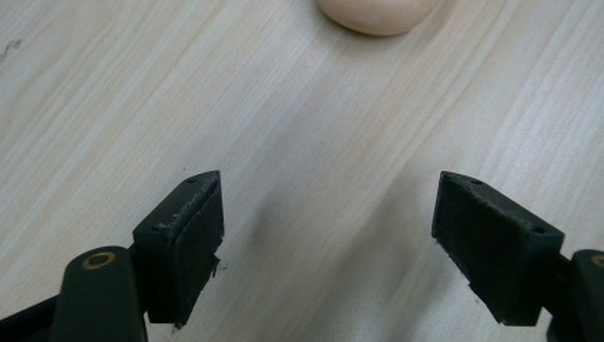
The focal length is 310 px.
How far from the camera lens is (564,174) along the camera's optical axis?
0.120m

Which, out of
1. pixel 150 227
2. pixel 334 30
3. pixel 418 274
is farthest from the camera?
pixel 334 30

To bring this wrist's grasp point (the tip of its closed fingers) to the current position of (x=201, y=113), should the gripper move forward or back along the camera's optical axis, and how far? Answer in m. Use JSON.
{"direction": "forward", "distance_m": 0.021}

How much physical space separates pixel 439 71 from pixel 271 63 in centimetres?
7.2

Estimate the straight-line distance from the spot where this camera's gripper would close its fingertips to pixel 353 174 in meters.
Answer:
0.018

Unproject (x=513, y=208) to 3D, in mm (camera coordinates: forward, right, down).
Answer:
(72, 49, 9)

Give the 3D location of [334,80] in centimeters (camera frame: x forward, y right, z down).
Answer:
(13.3, 1.4, -3.9)

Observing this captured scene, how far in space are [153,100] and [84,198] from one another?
5.1cm

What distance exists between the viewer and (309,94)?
0.133 meters

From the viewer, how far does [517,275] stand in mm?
66

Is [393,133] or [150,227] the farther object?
[393,133]

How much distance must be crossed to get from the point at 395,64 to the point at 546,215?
0.084 meters

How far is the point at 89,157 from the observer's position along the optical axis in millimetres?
135

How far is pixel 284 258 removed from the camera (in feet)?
0.399

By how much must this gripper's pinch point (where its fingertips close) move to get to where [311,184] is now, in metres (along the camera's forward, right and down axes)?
(0.012, -0.006, -0.002)

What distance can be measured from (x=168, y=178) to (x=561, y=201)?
0.157 metres

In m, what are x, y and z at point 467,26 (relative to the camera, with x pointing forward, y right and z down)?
(0.134, 0.072, -0.063)

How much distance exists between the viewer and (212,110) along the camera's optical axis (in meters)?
0.134

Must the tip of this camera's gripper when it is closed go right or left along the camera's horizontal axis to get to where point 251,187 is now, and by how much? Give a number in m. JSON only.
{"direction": "left", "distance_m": 0.030}

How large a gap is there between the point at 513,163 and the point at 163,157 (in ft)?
0.472

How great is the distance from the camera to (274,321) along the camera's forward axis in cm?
11.8

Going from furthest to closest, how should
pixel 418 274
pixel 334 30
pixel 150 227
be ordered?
pixel 334 30, pixel 418 274, pixel 150 227

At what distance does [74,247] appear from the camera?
128mm

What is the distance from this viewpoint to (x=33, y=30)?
148mm

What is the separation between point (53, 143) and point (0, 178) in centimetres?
2.7

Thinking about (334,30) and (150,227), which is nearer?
(150,227)
